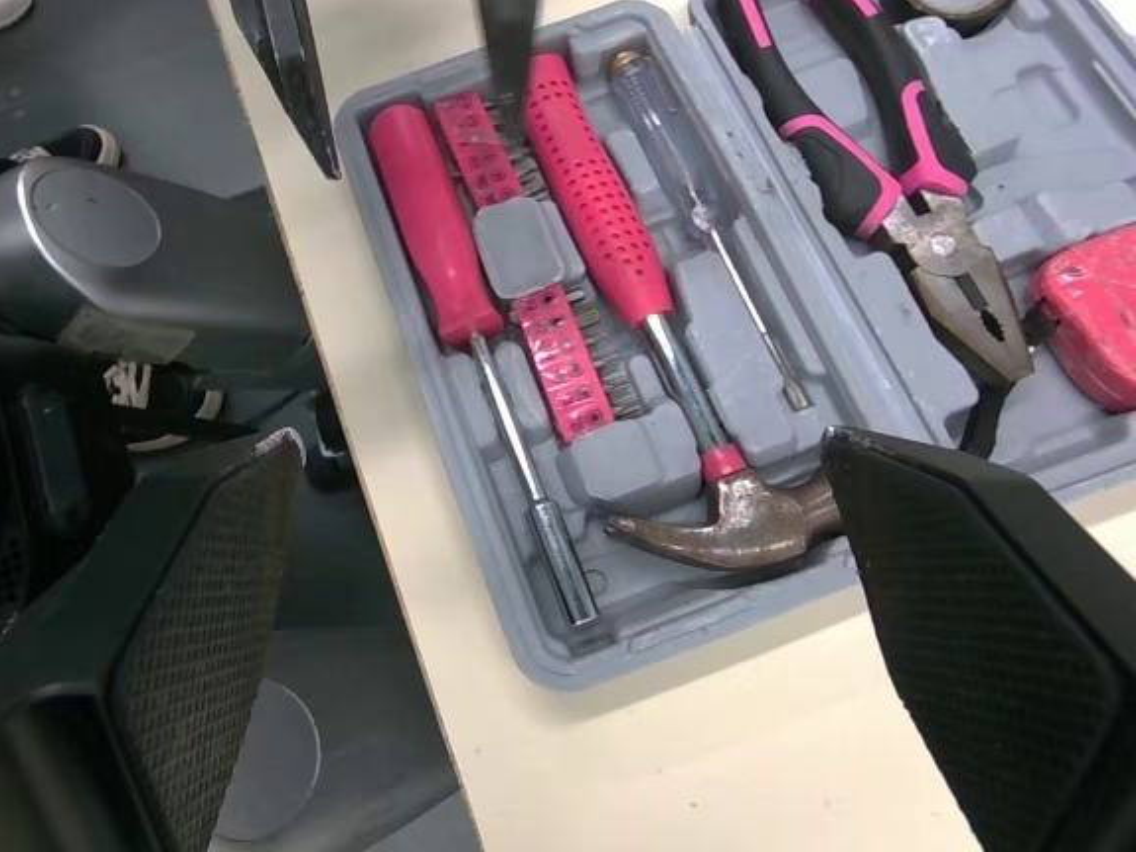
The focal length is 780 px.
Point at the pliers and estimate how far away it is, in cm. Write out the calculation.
Position in the image: (909, 210)
Endpoints: (826, 212), (959, 133)
Apparent size = √((959 − 826)² + (212 − 133)²) = 155 px
Actual size ≈ 4.9 cm
Depth = focal length × actual size ÷ apparent size = 780 × 4.9 ÷ 155 = 24.7 cm
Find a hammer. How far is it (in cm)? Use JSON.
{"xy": [765, 524], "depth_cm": 20.7}
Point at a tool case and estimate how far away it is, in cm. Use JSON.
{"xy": [1038, 91], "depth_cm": 25.0}
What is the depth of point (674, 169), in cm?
24.9
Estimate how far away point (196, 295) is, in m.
0.366
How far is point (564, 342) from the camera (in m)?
0.229
